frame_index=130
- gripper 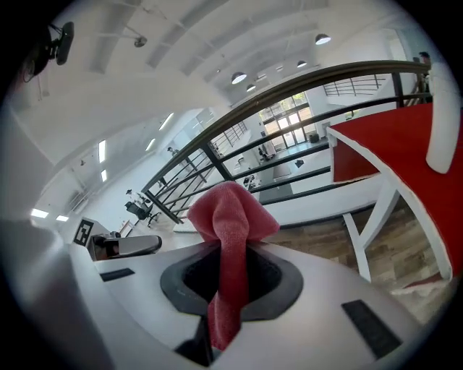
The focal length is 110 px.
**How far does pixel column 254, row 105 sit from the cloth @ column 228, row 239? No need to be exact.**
around 63 cm

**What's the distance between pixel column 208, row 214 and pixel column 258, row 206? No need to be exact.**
around 5 cm

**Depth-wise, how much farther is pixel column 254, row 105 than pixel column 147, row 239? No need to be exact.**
around 34 cm

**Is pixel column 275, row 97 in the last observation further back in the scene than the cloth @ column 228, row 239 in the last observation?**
yes

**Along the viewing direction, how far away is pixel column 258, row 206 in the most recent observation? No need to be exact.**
around 11 cm

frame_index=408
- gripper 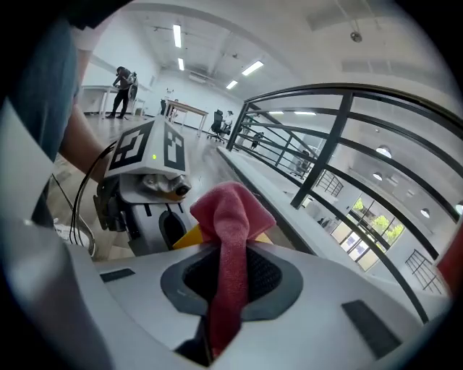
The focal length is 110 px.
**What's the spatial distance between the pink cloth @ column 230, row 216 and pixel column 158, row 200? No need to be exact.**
around 9 cm

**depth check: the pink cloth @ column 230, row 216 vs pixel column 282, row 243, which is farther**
pixel column 282, row 243

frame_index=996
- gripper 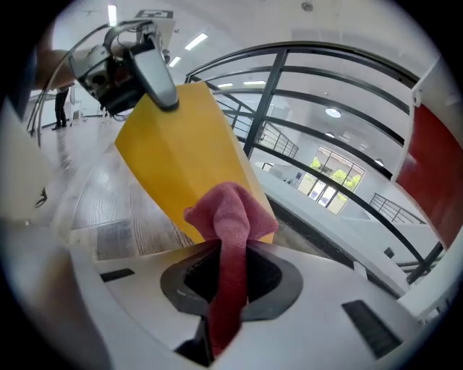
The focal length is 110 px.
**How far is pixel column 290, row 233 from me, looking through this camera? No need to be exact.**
around 40 cm

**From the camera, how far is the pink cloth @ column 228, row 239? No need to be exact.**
around 9 cm

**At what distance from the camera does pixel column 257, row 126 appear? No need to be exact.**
around 62 cm

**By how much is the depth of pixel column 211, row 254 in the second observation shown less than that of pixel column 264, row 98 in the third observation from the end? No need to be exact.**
38 cm

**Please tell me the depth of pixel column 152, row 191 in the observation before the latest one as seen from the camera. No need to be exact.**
around 10 cm

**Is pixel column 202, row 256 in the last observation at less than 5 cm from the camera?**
no

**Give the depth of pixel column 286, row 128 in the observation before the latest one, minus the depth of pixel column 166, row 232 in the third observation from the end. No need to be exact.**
-136 cm

